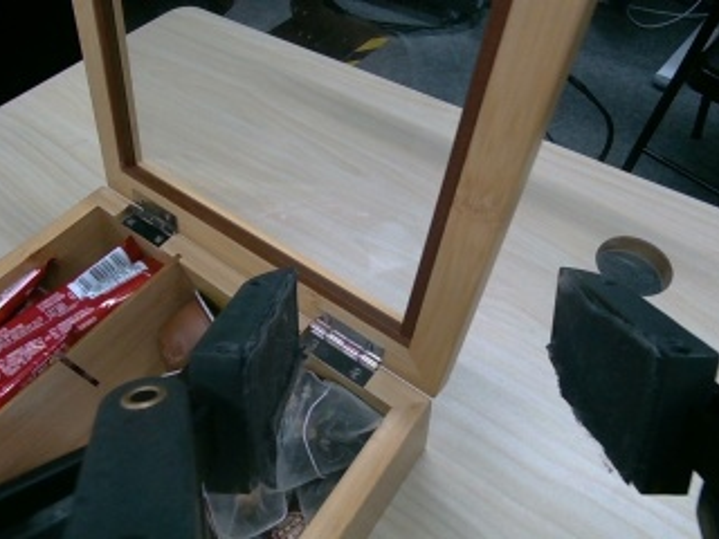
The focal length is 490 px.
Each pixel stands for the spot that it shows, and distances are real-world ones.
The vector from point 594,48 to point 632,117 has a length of 0.350 metres.
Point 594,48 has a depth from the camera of 1.526 metres.
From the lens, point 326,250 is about 0.221 metres away.
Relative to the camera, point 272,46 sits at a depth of 0.191 metres.
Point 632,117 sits 1.326 metres from the camera.
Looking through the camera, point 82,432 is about 0.258 metres away.
